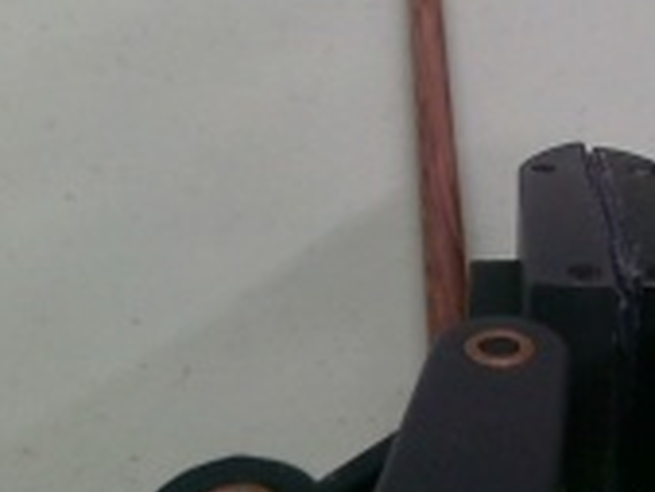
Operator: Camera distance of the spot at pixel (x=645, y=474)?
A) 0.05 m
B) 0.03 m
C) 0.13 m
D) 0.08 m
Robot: D
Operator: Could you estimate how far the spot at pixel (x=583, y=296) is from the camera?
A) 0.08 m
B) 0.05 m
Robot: A
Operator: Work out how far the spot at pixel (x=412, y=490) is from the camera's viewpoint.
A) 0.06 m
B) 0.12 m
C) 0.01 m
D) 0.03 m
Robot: A
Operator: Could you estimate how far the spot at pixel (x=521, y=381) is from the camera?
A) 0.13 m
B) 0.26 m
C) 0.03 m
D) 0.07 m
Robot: D
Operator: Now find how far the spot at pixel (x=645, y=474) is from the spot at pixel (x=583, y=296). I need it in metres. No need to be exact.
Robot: 0.02 m
